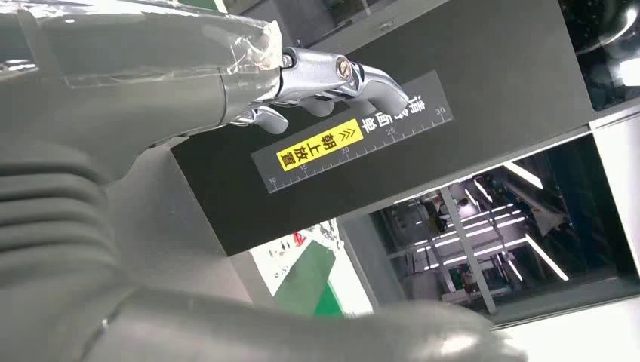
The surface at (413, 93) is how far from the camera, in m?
It's roughly 0.295 meters from the lens.
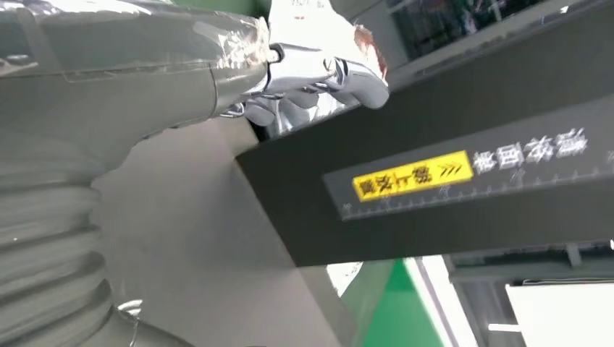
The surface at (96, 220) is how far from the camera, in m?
It's roughly 0.206 meters from the lens.
